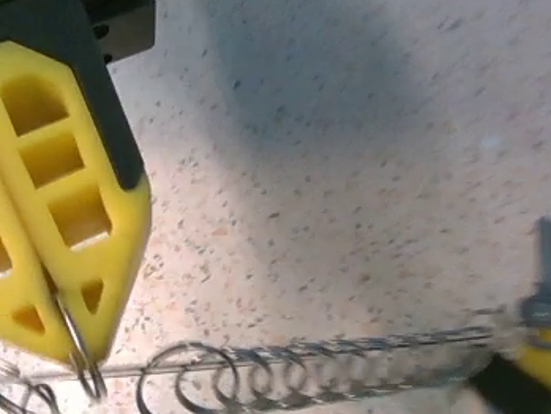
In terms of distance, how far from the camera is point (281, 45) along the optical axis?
306 millimetres

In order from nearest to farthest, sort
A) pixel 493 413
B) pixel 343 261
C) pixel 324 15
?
pixel 493 413 → pixel 343 261 → pixel 324 15

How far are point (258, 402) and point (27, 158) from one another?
15.2 cm

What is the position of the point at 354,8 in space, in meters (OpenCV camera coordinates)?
(0.039, -0.098, 0.309)

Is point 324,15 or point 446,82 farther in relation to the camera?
point 324,15

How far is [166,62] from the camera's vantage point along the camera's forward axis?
31.3cm

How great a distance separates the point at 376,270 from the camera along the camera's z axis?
0.819ft

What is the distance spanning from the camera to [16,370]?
25.4 cm

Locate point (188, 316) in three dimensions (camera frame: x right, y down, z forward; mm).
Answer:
(-36, 45, 253)

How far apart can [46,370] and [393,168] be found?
170 millimetres

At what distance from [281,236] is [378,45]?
0.347 feet

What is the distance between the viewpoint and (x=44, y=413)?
244 mm

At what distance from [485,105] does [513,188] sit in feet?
0.14

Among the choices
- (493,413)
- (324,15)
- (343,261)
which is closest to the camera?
(493,413)

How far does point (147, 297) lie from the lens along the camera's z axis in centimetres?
26.0

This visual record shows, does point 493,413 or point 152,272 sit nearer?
point 493,413

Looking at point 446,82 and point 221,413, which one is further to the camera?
point 446,82

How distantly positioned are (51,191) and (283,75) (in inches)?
7.87

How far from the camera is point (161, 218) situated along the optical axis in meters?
0.28

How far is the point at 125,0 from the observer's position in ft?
0.52

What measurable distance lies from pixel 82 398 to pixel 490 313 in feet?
0.54

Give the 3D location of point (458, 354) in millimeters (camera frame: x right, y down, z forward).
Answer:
(67, 55, 231)

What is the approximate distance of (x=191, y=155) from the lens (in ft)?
0.94
